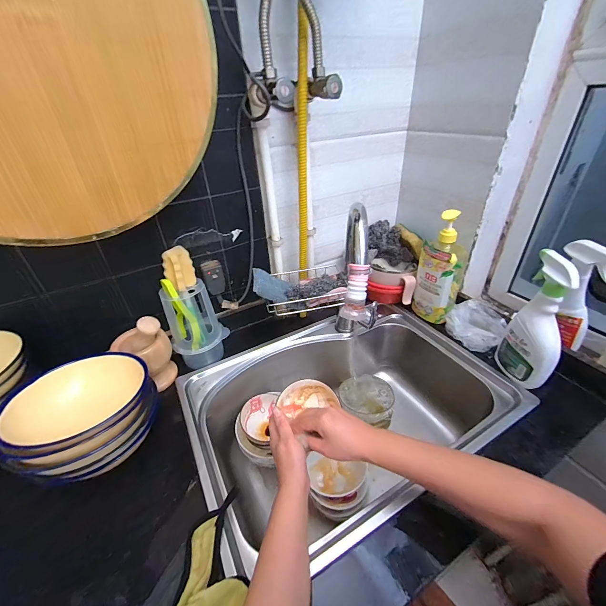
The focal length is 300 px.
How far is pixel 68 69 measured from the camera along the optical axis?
1.126ft

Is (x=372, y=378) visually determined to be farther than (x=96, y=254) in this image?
Yes

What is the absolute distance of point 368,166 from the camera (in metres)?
0.764

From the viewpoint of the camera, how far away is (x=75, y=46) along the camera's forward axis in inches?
13.38

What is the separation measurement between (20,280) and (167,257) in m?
0.237

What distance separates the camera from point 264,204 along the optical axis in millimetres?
661

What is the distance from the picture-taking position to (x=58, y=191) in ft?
1.254

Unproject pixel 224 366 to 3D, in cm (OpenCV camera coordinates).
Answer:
(-18.0, 14.5, 68.9)

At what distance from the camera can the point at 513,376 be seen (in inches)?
23.06

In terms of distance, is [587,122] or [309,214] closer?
[309,214]

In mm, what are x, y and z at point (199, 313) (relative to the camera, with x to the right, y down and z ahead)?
(-213, 22, 618)

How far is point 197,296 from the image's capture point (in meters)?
0.605

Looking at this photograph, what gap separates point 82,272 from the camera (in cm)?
55.4

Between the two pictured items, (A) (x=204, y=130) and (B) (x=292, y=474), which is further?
(A) (x=204, y=130)

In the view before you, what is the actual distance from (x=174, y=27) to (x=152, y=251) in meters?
0.358

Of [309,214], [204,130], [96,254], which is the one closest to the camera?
[204,130]

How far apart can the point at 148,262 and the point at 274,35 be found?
479 millimetres

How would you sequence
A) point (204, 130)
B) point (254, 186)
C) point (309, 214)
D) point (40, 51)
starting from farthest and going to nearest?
point (309, 214) > point (254, 186) > point (204, 130) > point (40, 51)

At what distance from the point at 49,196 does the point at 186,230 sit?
0.816 ft

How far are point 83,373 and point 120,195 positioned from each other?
0.303 meters

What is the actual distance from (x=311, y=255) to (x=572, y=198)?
42.92 inches

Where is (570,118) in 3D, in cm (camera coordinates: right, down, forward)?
(50.0, -34.4, 56.0)

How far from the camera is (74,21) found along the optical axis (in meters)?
0.332
